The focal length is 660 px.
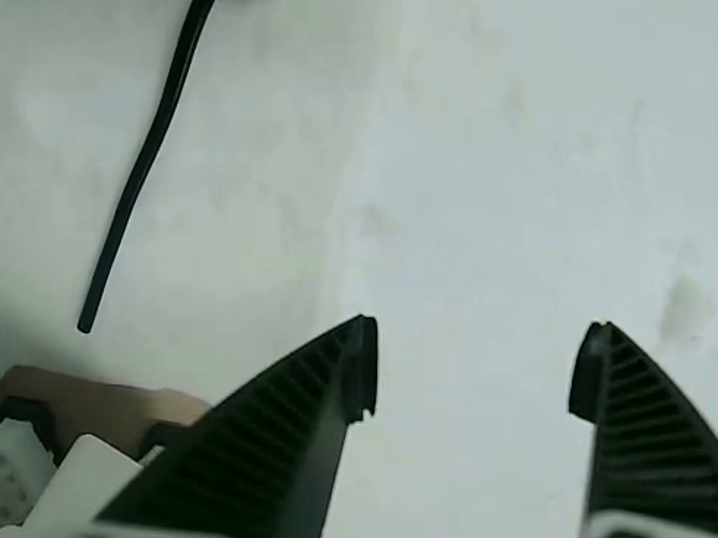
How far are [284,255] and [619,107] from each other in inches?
4.77

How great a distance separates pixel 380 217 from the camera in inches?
8.86

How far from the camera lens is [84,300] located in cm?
24.0

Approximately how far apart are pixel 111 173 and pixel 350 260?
0.273 ft

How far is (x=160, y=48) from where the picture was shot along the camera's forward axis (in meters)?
0.204

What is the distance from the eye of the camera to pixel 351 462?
26.7 centimetres

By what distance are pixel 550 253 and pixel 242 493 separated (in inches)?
6.52

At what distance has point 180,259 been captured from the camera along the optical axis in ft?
0.764

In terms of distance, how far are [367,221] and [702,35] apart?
12.0cm

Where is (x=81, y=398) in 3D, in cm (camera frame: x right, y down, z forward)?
(-10.4, 4.8, 25.7)

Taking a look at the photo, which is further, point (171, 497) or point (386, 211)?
point (386, 211)

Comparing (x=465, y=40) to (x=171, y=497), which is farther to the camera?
(x=465, y=40)

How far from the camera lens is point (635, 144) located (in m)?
0.213

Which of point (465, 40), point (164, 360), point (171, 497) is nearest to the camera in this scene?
point (171, 497)

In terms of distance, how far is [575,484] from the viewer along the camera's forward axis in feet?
0.884

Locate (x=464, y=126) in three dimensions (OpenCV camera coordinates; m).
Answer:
(0.034, -0.046, 0.212)

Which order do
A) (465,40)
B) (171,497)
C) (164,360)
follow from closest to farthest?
1. (171,497)
2. (465,40)
3. (164,360)

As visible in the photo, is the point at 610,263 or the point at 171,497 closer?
the point at 171,497

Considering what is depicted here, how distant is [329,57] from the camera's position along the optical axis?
0.204 m

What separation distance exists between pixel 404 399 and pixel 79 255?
5.00 inches

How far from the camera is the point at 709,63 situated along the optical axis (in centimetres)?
20.2

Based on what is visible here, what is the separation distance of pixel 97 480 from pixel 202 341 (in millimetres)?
57

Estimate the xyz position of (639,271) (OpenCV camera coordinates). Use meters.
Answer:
(0.099, 0.001, 0.231)
